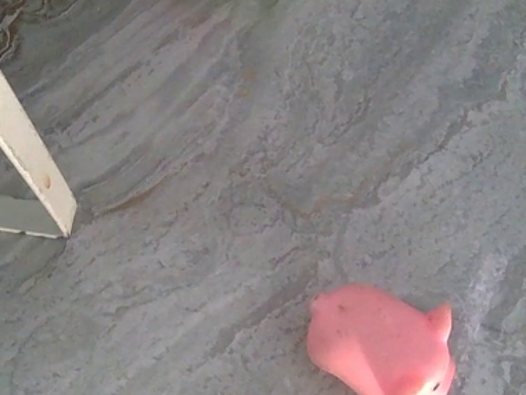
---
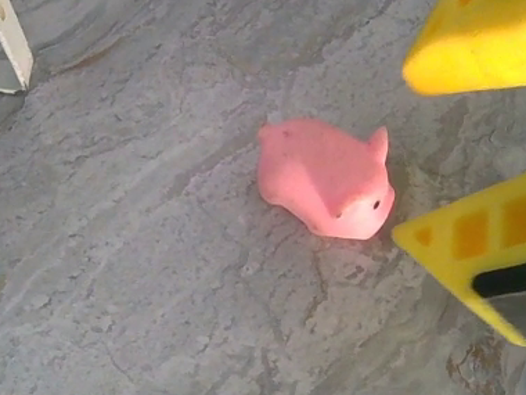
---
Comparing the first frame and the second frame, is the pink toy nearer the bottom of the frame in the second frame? no
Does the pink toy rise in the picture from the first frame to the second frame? yes
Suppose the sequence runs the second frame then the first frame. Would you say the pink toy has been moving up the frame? no
